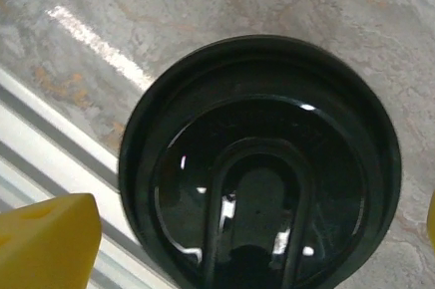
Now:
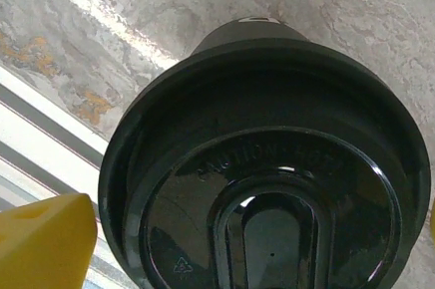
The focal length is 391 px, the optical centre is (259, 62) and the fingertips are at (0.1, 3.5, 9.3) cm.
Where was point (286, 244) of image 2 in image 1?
[271, 204]
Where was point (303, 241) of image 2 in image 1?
[283, 205]
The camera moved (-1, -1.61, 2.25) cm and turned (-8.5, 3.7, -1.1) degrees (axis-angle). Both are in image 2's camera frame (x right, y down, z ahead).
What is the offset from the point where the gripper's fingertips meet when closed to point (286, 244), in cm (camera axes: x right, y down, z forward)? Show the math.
Same point in image 1: (271, 204)
Lens distortion: small
Without the rotation = (271, 204) rotated by (8.5, -3.7, 1.1) degrees = (244, 141)
Parallax in y = 141 - 244 = -103 px
Pixels from centre = 141 - 62 = 79 px
Depth = (focal length × move down - pixels from centre × move ahead) / parallax = (391 × (-1.61) - 79 × 2.25) / (-103) = (-629.51 - 177.75) / (-103) = -807.26 / (-103) = 7.8 cm
Right of the camera = (x - centre x) × depth / focal length = (286 - 259) × 7.8 / 391 = 0.5 cm
Down from the camera = (y - centre y) × depth / focal length = (244 - 62) × 7.8 / 391 = 3.6 cm
Offset = (right, down, depth) - fingertips = (0.5, 3.6, 7.8) - (0.1, 3.5, 9.3) = (0.4, 0.1, -1.5) cm
Between the fingers? yes
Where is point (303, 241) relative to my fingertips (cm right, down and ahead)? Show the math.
Same point in image 1: (283, 205)
Lens distortion: small
Without the rotation = (283, 205) rotated by (8.5, -3.7, 1.1) degrees = (255, 142)
Parallax in y = 142 - 241 = -99 px
Pixels from centre = 142 - 62 = 80 px
Depth = (focal length × move down - pixels from centre × move ahead) / parallax = (391 × (-1.61) - 80 × 2.25) / (-99) = (-629.51 - 180) / (-99) = -809.51 / (-99) = 8.2 cm
Right of the camera = (x - centre x) × depth / focal length = (303 - 259) × 8.2 / 391 = 0.9 cm
Down from the camera = (y - centre y) × depth / focal length = (241 - 62) × 8.2 / 391 = 3.8 cm
Offset = (right, down, depth) - fingertips = (0.9, 3.8, 8.2) - (0.1, 3.5, 9.3) = (0.8, 0.3, -1.1) cm
Between the fingers? yes
